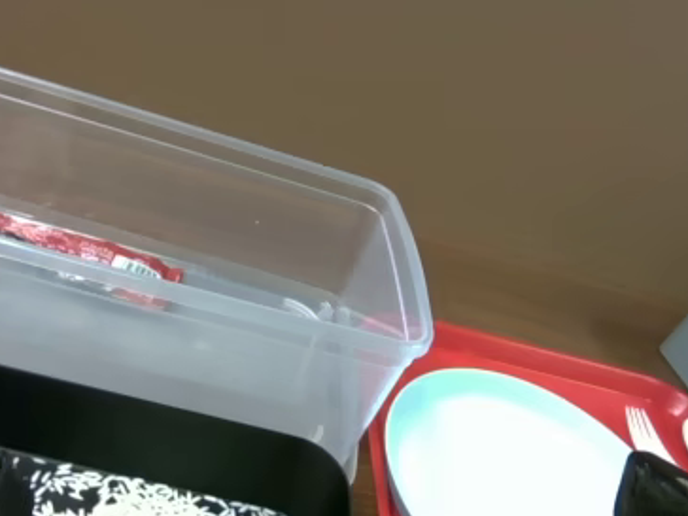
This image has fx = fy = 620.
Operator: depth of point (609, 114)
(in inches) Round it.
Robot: Approximately 24 in.
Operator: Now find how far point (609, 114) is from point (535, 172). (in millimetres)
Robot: Around 88 mm, point to point.
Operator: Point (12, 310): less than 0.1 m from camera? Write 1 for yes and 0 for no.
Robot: 0
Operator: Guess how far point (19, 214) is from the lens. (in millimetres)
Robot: I'd say 406 mm.
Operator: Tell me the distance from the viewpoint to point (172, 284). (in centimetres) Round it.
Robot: Looks like 24 cm.
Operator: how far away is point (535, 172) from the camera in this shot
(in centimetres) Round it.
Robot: 64 cm, roughly.
